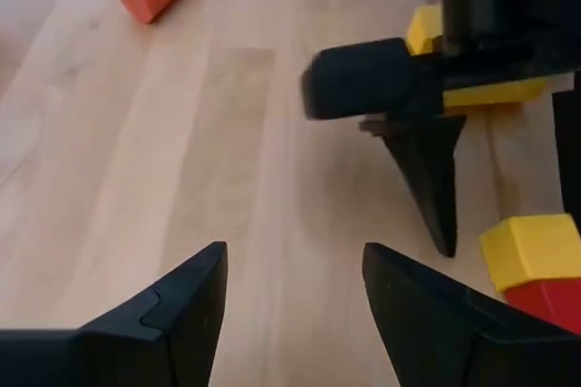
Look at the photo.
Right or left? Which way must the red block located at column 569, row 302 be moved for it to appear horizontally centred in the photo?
left
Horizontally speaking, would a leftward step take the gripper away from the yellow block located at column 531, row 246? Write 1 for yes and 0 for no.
1
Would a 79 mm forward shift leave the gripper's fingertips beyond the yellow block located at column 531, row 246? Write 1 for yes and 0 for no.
1
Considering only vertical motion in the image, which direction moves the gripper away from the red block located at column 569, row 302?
up
